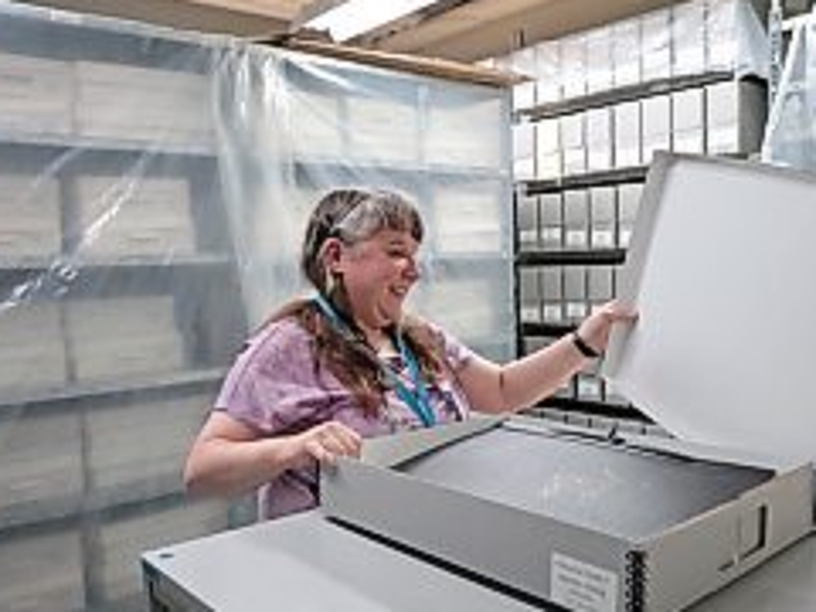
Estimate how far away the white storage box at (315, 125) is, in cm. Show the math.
Opposite edges: (315, 94), (315, 159)
Real size ≈ 20.2 cm
Size in the image = 159 - 94 = 65 px
Focal length ≈ 780 px
Distance = focal length × real size / size in the image = 780 × 20.2 / 65 = 242.4 cm
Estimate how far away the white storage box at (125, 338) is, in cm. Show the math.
Opposite edges: (69, 338), (184, 338)
Real size ≈ 30.5 cm
Size in the image = 184 - 69 = 115 px
Distance = focal length × real size / size in the image = 780 × 30.5 / 115 = 206.9 cm
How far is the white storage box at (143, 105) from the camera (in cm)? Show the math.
Opposite edges: (73, 103), (213, 116)
Real size ≈ 37.4 cm
Size in the image = √((213 - 73)² + (116 - 103)²) = 141 px
Distance = focal length × real size / size in the image = 780 × 37.4 / 141 = 206.9 cm
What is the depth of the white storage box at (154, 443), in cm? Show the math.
Opposite edges: (83, 419), (202, 419)
Real size ≈ 31.5 cm
Size in the image = 202 - 83 = 119 px
Distance = focal length × real size / size in the image = 780 × 31.5 / 119 = 206.5 cm
